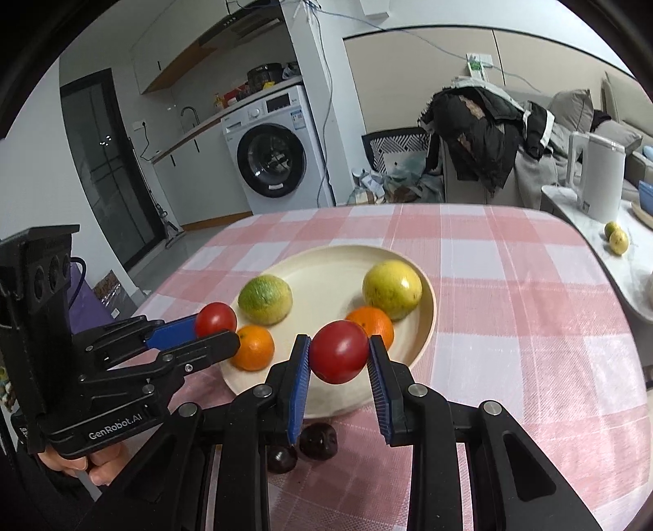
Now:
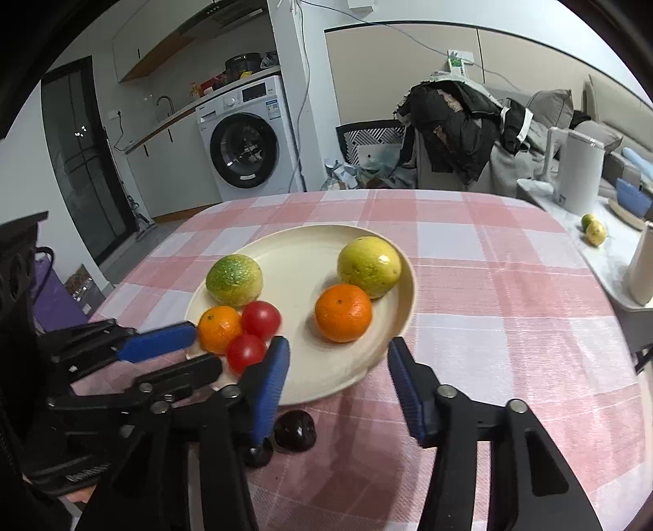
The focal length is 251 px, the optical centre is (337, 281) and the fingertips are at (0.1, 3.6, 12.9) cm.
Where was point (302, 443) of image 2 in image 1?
[324, 453]
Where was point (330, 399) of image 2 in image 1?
[352, 413]
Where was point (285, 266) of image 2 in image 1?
[313, 284]
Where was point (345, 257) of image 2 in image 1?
[368, 280]
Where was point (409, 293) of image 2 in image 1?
[430, 314]
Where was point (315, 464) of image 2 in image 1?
[335, 471]
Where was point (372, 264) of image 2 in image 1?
[392, 288]
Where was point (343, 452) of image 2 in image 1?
[361, 460]
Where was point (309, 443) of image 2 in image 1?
[330, 453]
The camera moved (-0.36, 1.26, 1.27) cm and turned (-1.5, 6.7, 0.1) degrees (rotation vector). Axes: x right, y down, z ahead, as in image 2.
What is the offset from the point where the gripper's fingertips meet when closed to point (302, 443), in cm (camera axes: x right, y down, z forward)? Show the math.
Match in image 1: (324, 453)
Lens distortion: too large to triangulate
Depth by eye ≈ 11.4 cm
Right of the camera ≈ -1.9 cm
Down from the camera ≈ 8.7 cm
Offset = (right, down, depth) - fingertips = (-1.9, 8.7, 11.4) - (0.1, 3.6, 12.9) = (-2.0, 5.1, -1.5) cm
Between the fingers? no
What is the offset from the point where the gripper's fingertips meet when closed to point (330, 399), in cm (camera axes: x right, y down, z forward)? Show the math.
Match in image 1: (352, 413)
Lens distortion: too large to triangulate
Depth by eye ≈ 14.7 cm
Right of the camera ≈ -0.4 cm
Down from the camera ≈ 7.4 cm
Offset = (right, down, depth) - fingertips = (-0.4, 7.4, 14.7) - (0.1, 3.6, 12.9) = (-0.5, 3.8, 1.8) cm
Between the fingers? no
